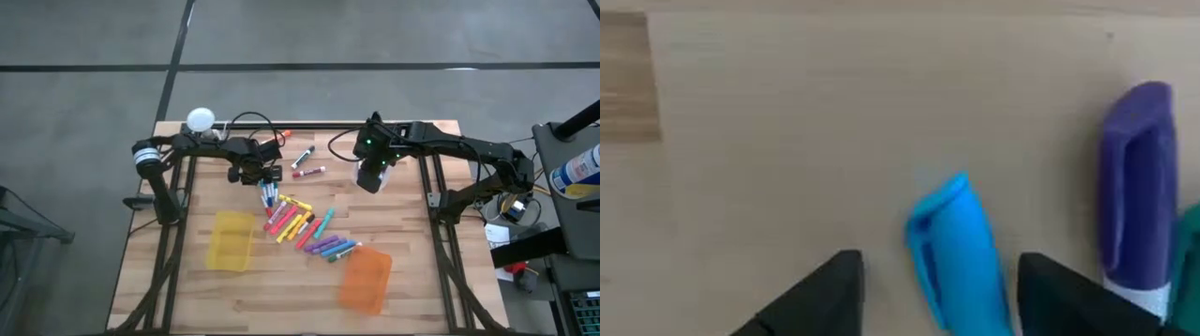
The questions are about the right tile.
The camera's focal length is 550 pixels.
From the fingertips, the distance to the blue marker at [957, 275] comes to 0.010 m.
